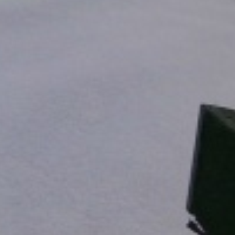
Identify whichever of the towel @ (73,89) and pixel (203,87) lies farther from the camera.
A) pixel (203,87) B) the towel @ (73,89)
A) pixel (203,87)
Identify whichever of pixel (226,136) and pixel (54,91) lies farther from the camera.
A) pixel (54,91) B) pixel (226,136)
A) pixel (54,91)
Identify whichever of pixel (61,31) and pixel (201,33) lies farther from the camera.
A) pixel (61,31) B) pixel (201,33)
B) pixel (201,33)
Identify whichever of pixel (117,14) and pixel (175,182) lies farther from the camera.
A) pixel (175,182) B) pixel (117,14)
B) pixel (117,14)
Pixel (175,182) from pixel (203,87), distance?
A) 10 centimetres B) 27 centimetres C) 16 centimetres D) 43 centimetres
A) 10 centimetres
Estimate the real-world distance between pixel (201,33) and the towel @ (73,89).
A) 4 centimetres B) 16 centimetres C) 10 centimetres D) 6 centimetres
B) 16 centimetres
